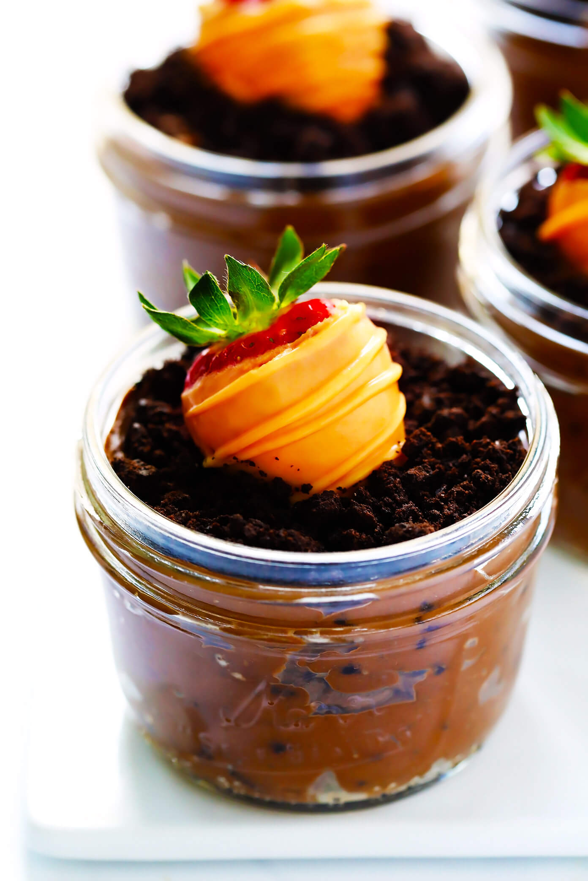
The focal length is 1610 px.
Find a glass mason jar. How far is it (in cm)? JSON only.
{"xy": [322, 617], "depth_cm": 22.5}
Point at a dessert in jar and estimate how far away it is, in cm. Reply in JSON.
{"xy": [315, 533], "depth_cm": 23.4}
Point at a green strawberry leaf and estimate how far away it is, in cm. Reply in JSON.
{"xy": [244, 293], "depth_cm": 23.8}
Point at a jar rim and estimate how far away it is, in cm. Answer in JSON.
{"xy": [347, 560], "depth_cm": 22.2}
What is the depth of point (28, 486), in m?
0.322
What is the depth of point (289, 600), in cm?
22.4
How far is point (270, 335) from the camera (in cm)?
24.3
